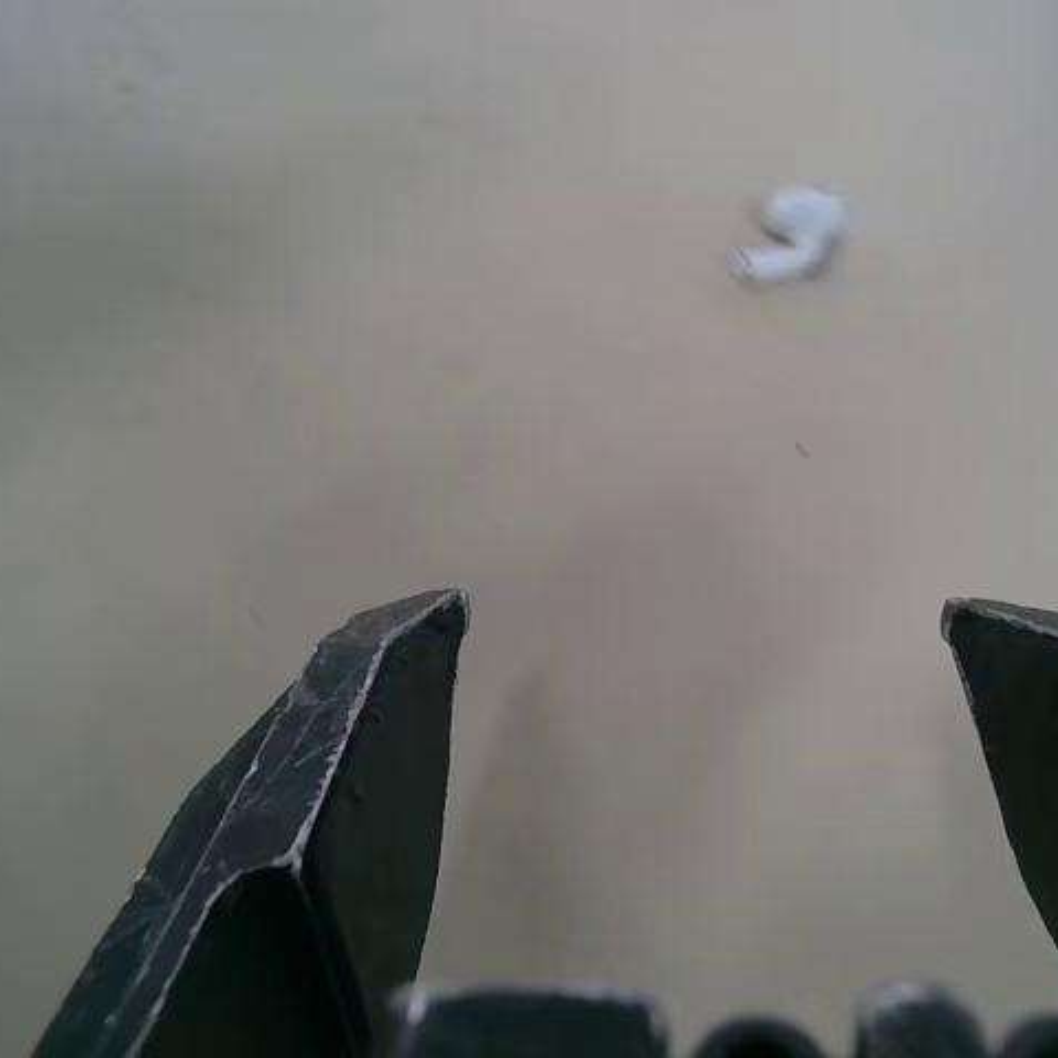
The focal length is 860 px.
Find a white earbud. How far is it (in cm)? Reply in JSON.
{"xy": [803, 219], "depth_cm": 18.6}
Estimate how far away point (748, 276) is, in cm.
17.9
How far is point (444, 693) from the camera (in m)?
0.091
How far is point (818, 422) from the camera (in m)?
0.160
